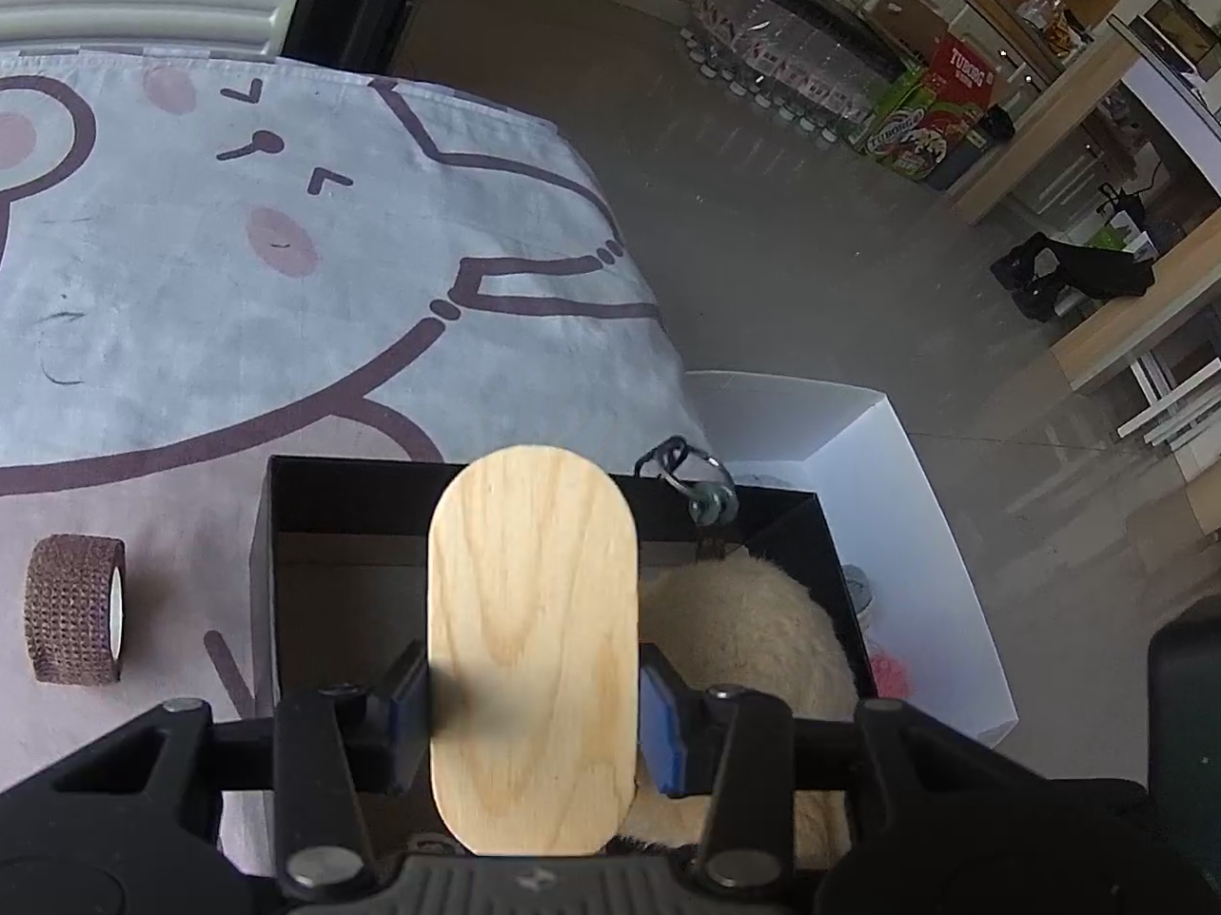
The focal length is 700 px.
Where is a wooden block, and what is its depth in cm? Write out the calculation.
Position in the image: (548, 730)
Edge pixels: (428, 652), (636, 650)
Size in the image = sqrt((636 - 428)^2 + (652 - 650)^2) = 208 px
Actual size ≈ 3.8 cm
Distance = focal length * actual size / size in the image = 700 * 3.8 / 208 = 12.8 cm
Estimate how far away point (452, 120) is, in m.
0.386
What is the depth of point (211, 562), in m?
0.209
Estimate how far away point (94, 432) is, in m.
0.210
